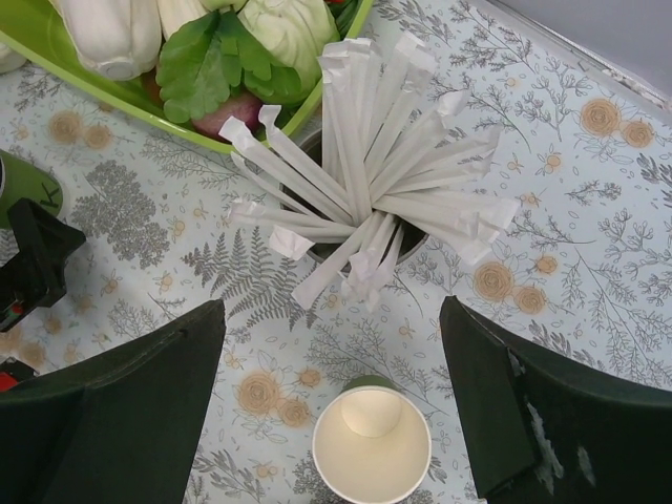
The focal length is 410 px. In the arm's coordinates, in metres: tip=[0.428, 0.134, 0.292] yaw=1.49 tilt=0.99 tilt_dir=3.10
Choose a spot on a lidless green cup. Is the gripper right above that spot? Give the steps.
Lidless green cup: pixel (22, 181)
Going straight down, the gripper lands at: (353, 305)
Gap right in the picture ≈ -0.303 m
Gap up in the picture ≈ 0.113 m
Picture right, in the arm's axes = (cos(yaw), sin(yaw)) = (cos(1.49), sin(1.49)) = (0.081, 0.997)
Picture up, in the arm's axes = (-sin(yaw), cos(yaw)) = (-0.997, 0.081)
Move = gap right · picture right + gap up · picture up = -0.303 · (0.081, 0.997) + 0.113 · (-0.997, 0.081) = (-0.137, -0.293) m
Goal = tip + move = (0.428, 0.134) + (-0.137, -0.293) = (0.291, -0.159) m
Distance to move = √((-0.137)² + (-0.293)²) = 0.323 m
Lined up (within 0.02 m)? 0.323 ≥ 0.02, so no
